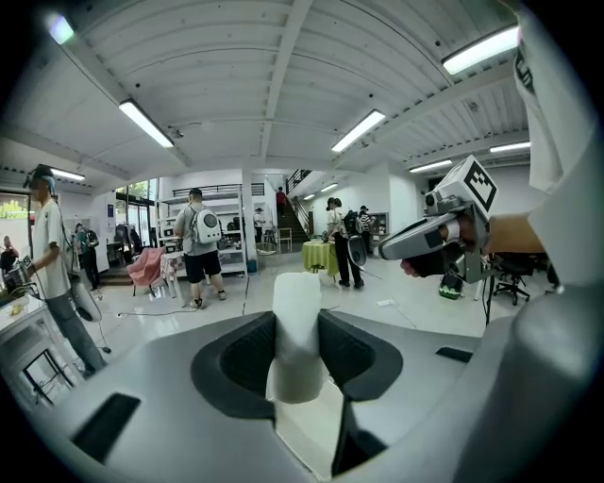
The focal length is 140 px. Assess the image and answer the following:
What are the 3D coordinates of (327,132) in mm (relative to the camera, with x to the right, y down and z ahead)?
(541, -2149, 2348)

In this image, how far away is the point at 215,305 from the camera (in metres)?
1.823

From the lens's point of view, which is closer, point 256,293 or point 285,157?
point 256,293

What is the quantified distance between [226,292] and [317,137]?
344.2 centimetres

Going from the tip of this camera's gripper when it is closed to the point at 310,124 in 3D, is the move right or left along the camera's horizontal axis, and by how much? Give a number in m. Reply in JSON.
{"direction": "right", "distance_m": 0.181}

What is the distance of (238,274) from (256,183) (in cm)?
395.6

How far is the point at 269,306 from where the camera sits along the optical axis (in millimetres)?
1824

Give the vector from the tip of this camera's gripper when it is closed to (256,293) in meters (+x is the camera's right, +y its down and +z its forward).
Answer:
(-0.720, 0.783, 2.070)

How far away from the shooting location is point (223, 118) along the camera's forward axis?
1651 mm

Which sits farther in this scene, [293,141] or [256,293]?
[293,141]

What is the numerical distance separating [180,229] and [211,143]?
2.031 metres

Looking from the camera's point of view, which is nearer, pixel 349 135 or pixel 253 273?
pixel 349 135

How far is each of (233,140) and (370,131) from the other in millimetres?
2713

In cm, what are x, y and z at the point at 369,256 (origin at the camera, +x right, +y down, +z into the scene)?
(203.0, 40.4, 392.4)

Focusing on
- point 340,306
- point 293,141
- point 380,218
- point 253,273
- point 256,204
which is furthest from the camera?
point 256,204

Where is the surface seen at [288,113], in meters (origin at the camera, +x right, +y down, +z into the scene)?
(-0.187, -2.028, 1.782)

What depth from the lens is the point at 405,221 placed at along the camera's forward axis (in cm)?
372.2

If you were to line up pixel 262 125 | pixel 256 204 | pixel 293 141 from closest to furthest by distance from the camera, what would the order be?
1. pixel 262 125
2. pixel 293 141
3. pixel 256 204

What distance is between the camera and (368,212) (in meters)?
4.201

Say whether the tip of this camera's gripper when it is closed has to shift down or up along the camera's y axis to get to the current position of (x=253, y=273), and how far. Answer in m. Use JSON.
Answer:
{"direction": "down", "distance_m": 0.663}

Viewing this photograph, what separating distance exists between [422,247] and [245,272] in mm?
3164

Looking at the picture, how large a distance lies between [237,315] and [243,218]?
212.0 centimetres

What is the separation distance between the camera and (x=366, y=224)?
370.0 centimetres

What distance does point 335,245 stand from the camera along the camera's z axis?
227.5cm

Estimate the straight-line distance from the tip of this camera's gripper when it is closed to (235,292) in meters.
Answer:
2.520

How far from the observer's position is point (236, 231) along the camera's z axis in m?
2.758

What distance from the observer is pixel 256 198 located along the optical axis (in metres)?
5.472
